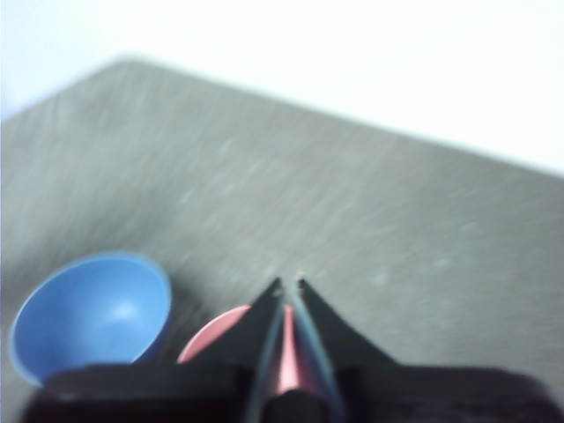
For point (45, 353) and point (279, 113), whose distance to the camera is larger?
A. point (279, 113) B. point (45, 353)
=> A
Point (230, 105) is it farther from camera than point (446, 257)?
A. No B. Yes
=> B
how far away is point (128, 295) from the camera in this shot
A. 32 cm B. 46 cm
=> B
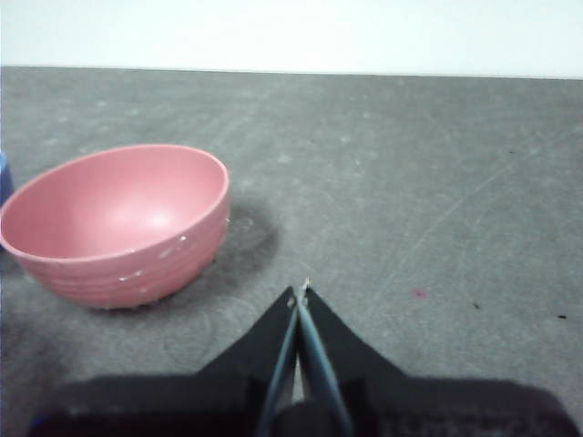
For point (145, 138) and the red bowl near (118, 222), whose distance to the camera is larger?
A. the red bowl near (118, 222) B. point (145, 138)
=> B
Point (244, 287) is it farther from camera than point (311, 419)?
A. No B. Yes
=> B
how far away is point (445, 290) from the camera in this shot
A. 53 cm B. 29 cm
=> B
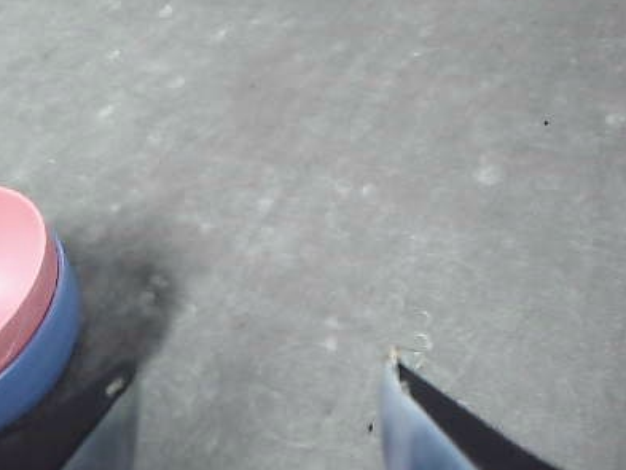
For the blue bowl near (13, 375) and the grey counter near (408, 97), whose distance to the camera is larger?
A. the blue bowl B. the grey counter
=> B
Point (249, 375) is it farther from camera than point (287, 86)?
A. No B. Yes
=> A
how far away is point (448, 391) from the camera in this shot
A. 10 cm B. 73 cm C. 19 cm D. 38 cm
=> D
